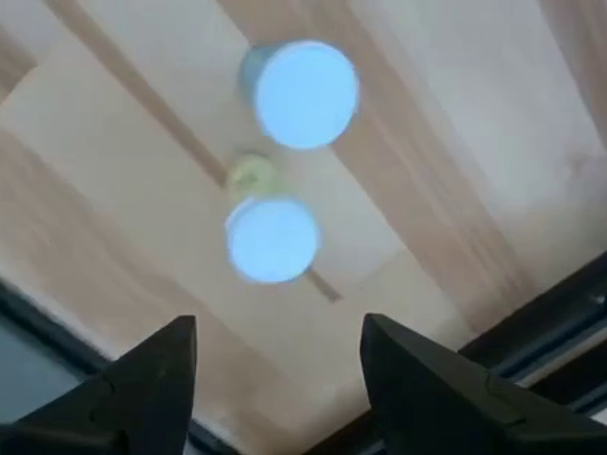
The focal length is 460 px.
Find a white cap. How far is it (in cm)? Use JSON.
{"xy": [307, 82], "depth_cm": 11.5}
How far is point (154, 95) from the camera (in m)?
0.17
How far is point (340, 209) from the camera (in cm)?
20.0
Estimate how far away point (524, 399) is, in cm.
6.5
